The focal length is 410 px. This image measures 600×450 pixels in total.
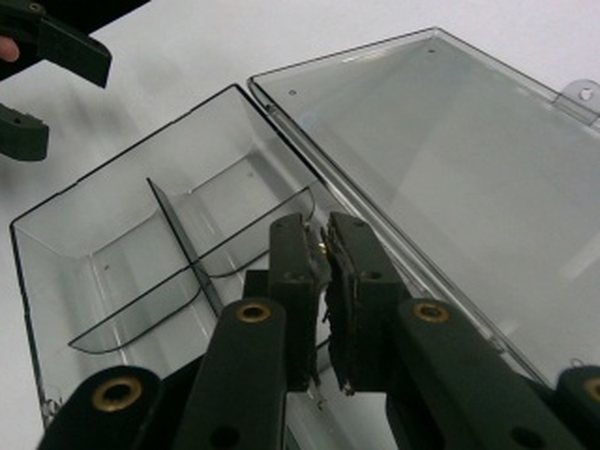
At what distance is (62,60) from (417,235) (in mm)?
216

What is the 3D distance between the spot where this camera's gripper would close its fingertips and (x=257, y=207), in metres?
0.10

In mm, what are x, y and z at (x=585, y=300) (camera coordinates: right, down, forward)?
(102, 27, 150)

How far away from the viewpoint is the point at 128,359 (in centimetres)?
17.6

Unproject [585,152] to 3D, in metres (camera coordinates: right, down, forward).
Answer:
(0.123, -0.031, 0.181)

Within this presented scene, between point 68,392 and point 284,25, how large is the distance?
25.4 centimetres

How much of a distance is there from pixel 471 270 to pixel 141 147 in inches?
5.95

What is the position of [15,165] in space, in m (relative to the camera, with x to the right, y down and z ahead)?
(-0.196, -0.041, 0.271)

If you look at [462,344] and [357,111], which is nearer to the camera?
[462,344]

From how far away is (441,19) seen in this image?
0.810 feet

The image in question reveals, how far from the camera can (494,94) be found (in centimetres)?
20.8

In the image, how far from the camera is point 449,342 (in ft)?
0.21

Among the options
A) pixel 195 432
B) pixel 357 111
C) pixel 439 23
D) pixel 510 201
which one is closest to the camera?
pixel 195 432

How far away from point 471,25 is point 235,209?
173mm

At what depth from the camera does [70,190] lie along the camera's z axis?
0.578 ft

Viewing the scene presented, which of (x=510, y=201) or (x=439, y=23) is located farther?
(x=439, y=23)

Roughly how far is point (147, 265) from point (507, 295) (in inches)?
6.33

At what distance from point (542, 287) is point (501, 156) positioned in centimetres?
6.4

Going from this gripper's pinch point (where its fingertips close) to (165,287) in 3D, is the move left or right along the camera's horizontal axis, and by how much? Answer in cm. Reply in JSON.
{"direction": "left", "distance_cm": 6.0}

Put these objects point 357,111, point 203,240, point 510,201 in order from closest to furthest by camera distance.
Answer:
point 510,201 → point 203,240 → point 357,111

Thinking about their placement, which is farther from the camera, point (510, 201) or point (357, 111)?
point (357, 111)

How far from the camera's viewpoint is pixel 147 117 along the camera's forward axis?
264 millimetres

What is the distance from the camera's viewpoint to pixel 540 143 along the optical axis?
7.41 inches

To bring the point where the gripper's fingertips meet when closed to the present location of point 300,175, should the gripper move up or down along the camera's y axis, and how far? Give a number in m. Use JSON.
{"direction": "up", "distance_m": 0.032}

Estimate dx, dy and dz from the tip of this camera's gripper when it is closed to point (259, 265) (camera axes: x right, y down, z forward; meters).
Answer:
(-0.023, 0.012, 0.075)

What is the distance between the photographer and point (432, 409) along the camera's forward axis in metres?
0.06

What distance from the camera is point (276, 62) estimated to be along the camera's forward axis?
0.26m
